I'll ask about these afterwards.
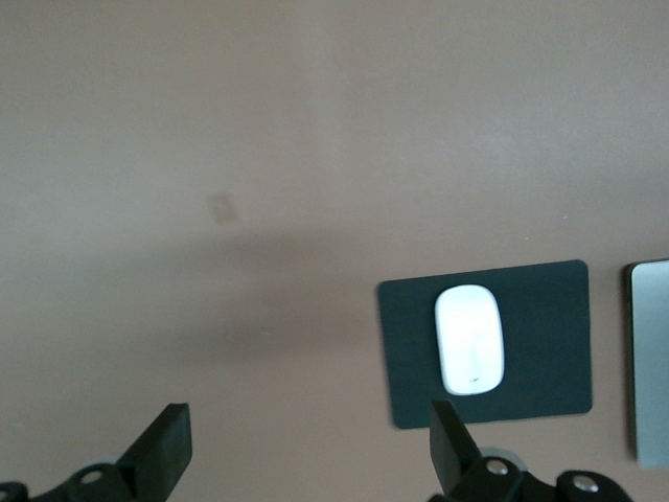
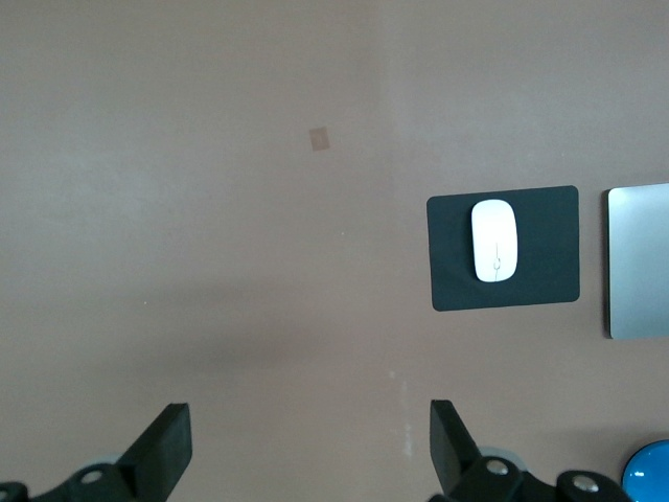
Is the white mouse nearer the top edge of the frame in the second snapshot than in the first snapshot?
Yes
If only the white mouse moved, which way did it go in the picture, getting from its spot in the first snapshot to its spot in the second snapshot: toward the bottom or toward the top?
Toward the top
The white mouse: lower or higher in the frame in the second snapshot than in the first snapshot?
Higher
